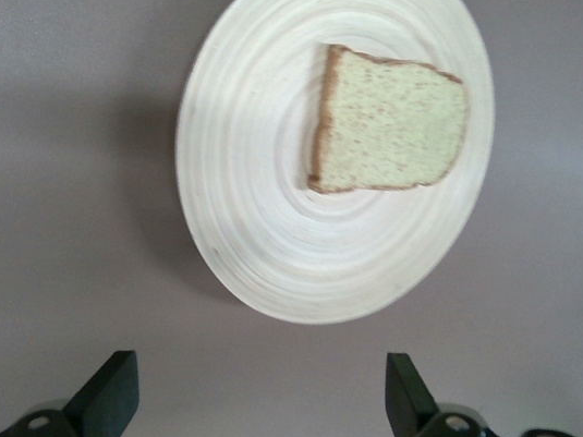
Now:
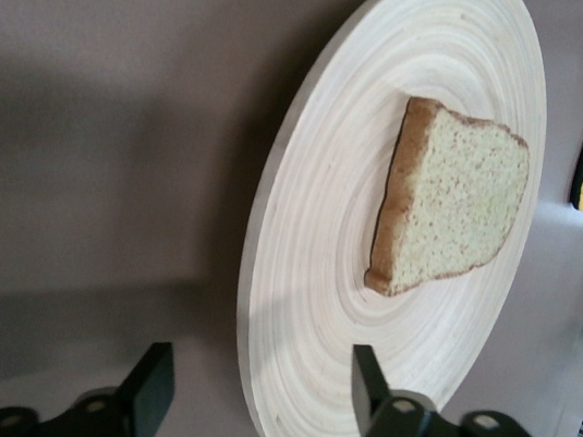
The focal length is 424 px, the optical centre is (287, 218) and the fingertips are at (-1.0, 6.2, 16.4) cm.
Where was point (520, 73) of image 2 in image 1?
[446, 21]
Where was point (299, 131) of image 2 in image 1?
[203, 63]
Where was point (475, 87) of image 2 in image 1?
[402, 36]
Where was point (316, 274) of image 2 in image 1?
[253, 168]
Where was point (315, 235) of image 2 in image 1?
[247, 140]
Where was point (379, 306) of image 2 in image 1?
[326, 207]
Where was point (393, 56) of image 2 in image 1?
[299, 14]
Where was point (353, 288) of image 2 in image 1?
[297, 187]
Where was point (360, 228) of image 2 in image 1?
[297, 143]
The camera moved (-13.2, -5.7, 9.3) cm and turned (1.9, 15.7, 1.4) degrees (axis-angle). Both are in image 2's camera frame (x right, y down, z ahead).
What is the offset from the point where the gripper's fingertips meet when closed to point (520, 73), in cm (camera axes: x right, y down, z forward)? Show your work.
In image 1: (446, 21)
Lens distortion: small
Without the rotation = (446, 21) rotated by (-1.9, -15.7, -1.4) degrees = (317, 47)
Disparity in x = 317 − 520 = -203 px
Pixels from centre = 317 − 287 = 30 px
Depth = (focal length × move right − pixels from centre × move ahead) / disparity = (424 × (-13.2) − 30 × 9.3) / (-203) = (-5596.8 − 279) / (-203) = -5875.8 / (-203) = 28.9 cm
Right of the camera ≈ 16.0 cm
Down from the camera ≈ -10.0 cm
From the fingertips = (right, down, depth) − fingertips = (16.0, -10.0, 28.9) − (-1.0, 6.2, 16.4) = (17.0, -16.2, 12.5) cm
Would the fingertips close on that exact spot? no
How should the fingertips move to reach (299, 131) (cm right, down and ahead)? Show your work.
In image 1: (203, 63)
Lens distortion: small
Without the rotation = (203, 63) rotated by (-1.9, -15.7, -1.4) degrees = (70, 68)
Disparity in x = 70 − 299 = -229 px
Pixels from centre = 70 − 287 = -217 px
Depth = (focal length × move right − pixels from centre × move ahead) / disparity = (424 × (-13.2) − (-217) × 9.3) / (-229) = (-5596.8 − (-2018.1)) / (-229) = -3578.7 / (-229) = 15.6 cm
Right of the camera = (x − centre x) × depth / focal length = (299 − 287) × 15.6 / 424 = 0.4 cm
Down from the camera = (y − centre y) × depth / focal length = (131 − 218) × 15.6 / 424 = -3.2 cm
From the fingertips = (right, down, depth) − fingertips = (0.4, -3.2, 15.6) − (-1.0, 6.2, 16.4) = (1.4, -9.4, -0.8) cm
Would the fingertips close on that exact spot? no
